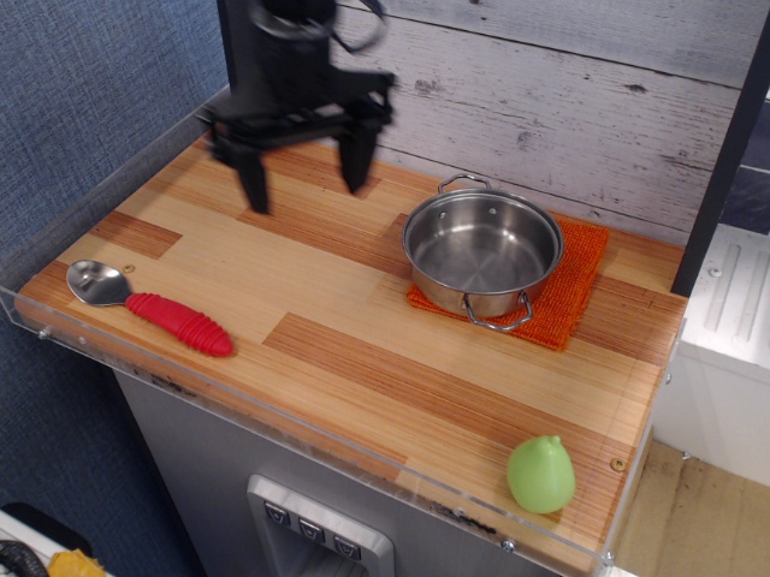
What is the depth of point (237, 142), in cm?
37.1
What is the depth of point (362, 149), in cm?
39.8
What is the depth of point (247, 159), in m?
0.375
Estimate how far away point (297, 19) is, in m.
0.331
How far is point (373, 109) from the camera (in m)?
0.392
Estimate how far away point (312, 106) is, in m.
0.369
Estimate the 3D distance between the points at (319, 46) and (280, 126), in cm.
5.5
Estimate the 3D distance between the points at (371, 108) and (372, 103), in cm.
0.3
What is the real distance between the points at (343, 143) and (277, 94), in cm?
6.7
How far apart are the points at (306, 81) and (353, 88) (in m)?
0.032
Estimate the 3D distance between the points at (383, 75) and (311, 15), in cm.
7.0
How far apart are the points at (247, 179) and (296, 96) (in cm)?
5.2
